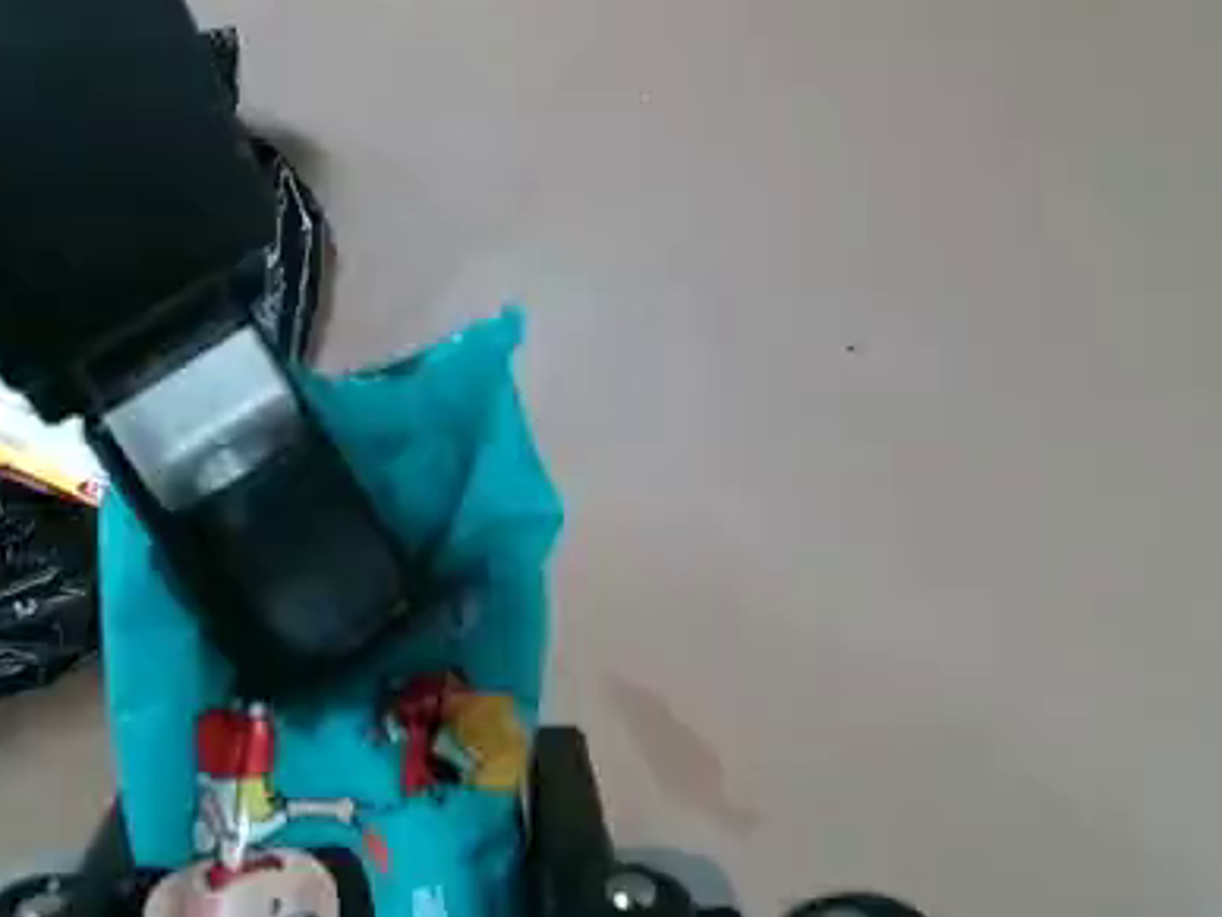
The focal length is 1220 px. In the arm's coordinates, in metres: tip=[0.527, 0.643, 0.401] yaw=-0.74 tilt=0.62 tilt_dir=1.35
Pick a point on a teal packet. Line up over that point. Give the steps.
Teal packet: pixel (329, 839)
Going straight down, the gripper lands at: (375, 775)
Gap right in the picture ≈ 0.006 m, ignoring height (the point only appears left of the landing spot because of the viewpoint)
Gap up in the picture ≈ -0.008 m
Picture right, in the arm's axes = (cos(yaw), sin(yaw)) = (cos(-0.74), sin(-0.74)) = (0.738, -0.674)
Picture up, in the arm's axes = (-sin(yaw), cos(yaw)) = (0.674, 0.738)
Move = gap right × picture right + gap up × picture up = 0.006 × (0.738, -0.674) + (-0.008) × (0.674, 0.738) = (-0.001, -0.010) m
New position = tip + move = (0.527, 0.643) + (-0.001, -0.010) = (0.526, 0.633) m
Distance to move = √((-0.001)² + (-0.010)²) = 0.010 m
Lined up to begin with (within 0.02 m)? 0.010 < 0.02, so yes
